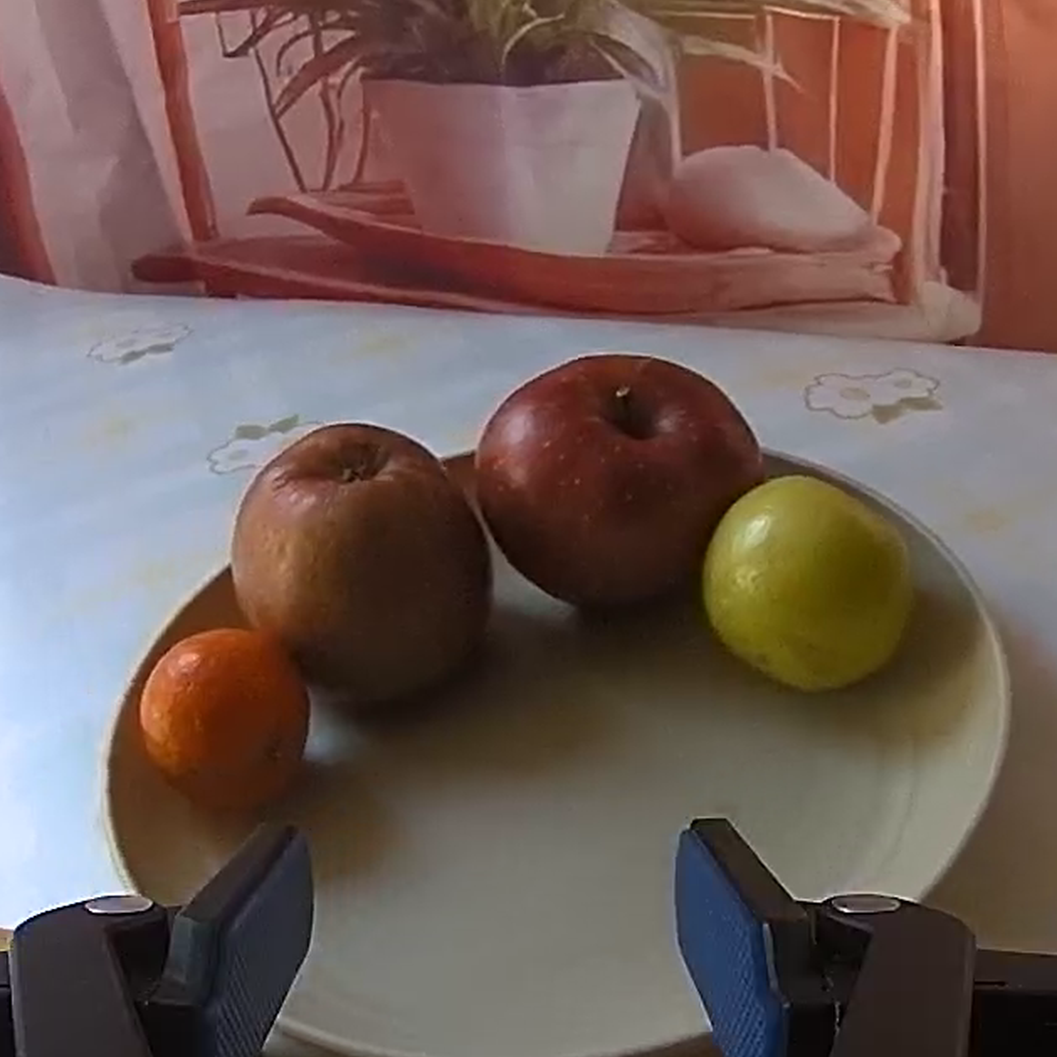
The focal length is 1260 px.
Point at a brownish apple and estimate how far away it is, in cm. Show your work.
Position in the image: (363, 560)
Edges: (265, 467), (470, 661)
Size in pixels = sqrt((470 - 265)^2 + (661 - 467)^2) = 282 px
Real size: about 6.5 cm
Distance from the camera = focal length * real size / size in pixels = 1260 * 6.5 / 282 = 29.0 cm
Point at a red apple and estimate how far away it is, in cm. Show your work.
Position in the image: (615, 476)
Edges: (528, 579), (702, 376)
Size in pixels = sqrt((702 - 528)^2 + (579 - 376)^2) = 267 px
Real size: about 6.3 cm
Distance from the camera = focal length * real size / size in pixels = 1260 * 6.3 / 267 = 29.7 cm
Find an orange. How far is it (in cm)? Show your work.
Position in the image: (226, 720)
Edges: (161, 653), (293, 785)
Size in pixels = sqrt((293 - 161)^2 + (785 - 653)^2) = 187 px
Real size: about 4.0 cm
Distance from the camera = focal length * real size / size in pixels = 1260 * 4.0 / 187 = 27.0 cm
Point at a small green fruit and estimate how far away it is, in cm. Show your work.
Position in the image: (809, 582)
Edges: (710, 542), (907, 631)
Size in pixels = sqrt((907 - 710)^2 + (631 - 542)^2) = 216 px
Real size: about 4.7 cm
Distance from the camera = focal length * real size / size in pixels = 1260 * 4.7 / 216 = 27.4 cm
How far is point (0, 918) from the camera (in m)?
0.27
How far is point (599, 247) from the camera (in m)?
0.56
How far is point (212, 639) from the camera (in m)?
0.27
